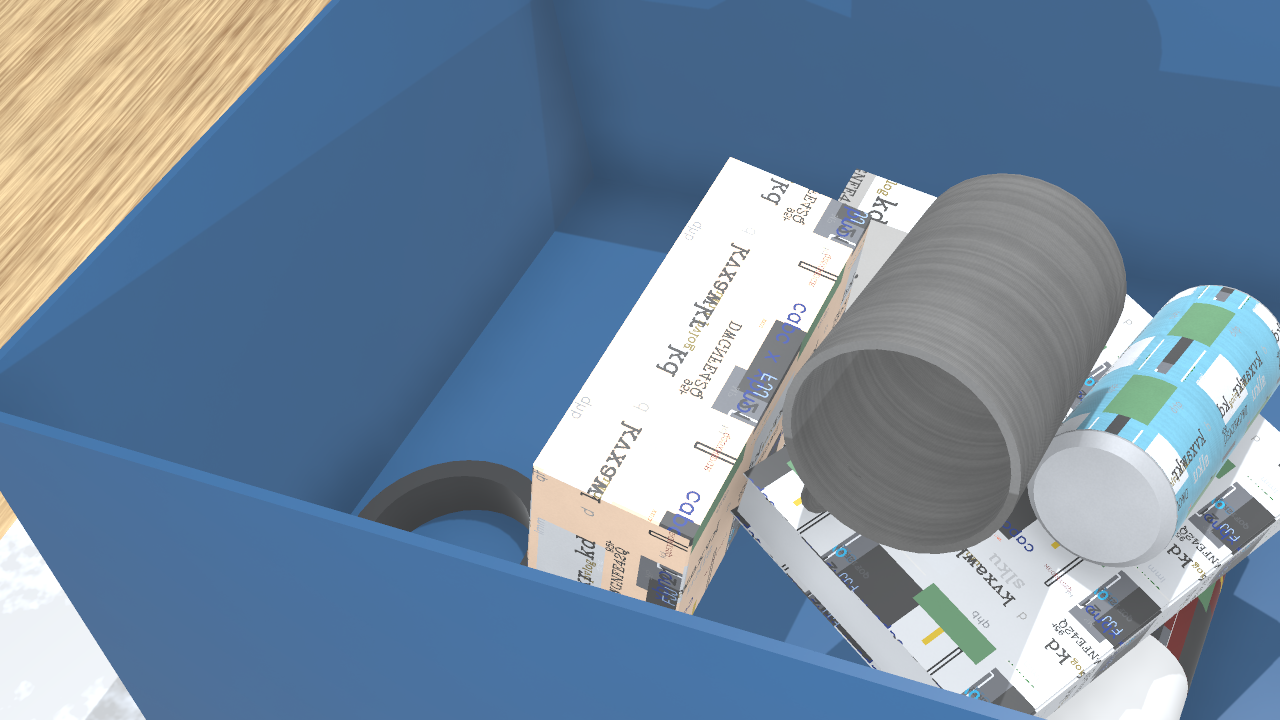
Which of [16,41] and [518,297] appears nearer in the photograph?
[518,297]

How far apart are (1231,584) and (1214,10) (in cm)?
23.8

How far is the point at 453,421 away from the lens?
34.23 inches

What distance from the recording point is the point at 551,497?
23.99 inches

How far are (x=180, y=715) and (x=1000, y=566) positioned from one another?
333 mm

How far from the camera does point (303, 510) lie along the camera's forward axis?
0.543m

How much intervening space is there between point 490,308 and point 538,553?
0.956ft

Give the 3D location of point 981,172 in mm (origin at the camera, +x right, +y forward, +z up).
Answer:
(165, 859, 91)

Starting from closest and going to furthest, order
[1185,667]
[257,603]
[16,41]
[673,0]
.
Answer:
[257,603]
[1185,667]
[673,0]
[16,41]

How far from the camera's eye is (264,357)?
75.2cm

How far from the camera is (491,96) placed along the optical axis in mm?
872

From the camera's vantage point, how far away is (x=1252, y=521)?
64.7 cm

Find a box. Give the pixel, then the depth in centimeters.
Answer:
[693, 391], 62.4 centimeters

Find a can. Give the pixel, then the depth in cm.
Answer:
(1158, 427), 60.2 cm

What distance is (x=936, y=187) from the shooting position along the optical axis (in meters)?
0.879

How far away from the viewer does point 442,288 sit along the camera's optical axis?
869 millimetres

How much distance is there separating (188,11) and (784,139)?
5.548 feet

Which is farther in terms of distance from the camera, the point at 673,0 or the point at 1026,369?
the point at 673,0

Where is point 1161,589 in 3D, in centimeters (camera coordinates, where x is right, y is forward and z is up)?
(18.3, 62.4, -8.0)
